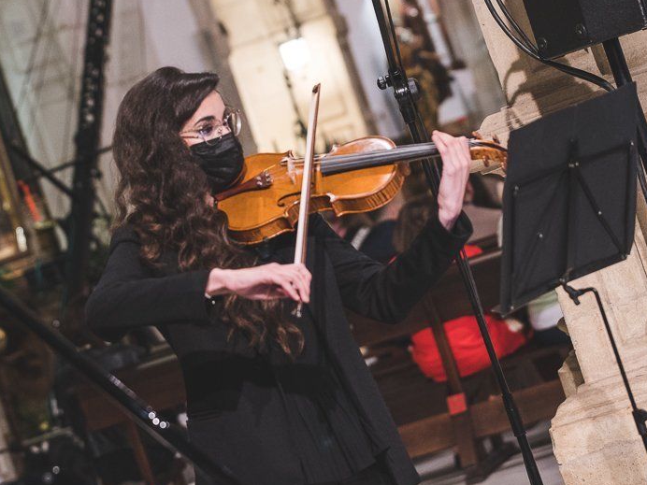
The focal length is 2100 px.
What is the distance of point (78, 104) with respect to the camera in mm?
22968

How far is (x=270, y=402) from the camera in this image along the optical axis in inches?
173

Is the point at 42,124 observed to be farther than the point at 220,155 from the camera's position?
Yes

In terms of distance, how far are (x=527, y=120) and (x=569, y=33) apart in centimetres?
102

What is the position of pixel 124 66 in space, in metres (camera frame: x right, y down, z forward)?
(-2.25, -1.99, 23.80)

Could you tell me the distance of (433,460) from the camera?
11.5m

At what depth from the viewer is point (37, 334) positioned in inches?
205

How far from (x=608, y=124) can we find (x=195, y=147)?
2.98ft

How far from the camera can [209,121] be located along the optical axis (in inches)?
184

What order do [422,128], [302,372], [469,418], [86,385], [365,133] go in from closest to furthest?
[302,372] < [422,128] < [469,418] < [86,385] < [365,133]

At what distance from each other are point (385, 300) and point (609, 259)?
551mm

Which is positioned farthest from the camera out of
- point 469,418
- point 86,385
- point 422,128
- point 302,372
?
point 86,385

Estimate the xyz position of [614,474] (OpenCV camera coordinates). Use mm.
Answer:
(899, 716, 6501)

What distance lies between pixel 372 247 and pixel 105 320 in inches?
319

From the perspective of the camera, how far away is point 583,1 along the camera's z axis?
5646 millimetres

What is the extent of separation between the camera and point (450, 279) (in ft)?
33.3

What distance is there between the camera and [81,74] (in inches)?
881

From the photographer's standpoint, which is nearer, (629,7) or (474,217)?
(629,7)

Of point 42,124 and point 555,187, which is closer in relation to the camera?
point 555,187

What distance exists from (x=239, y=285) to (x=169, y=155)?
693 millimetres

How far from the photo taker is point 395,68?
17.8 feet

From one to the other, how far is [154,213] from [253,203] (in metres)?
0.23

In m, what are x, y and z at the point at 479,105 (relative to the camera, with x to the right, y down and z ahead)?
(1.77, -1.56, 23.86)
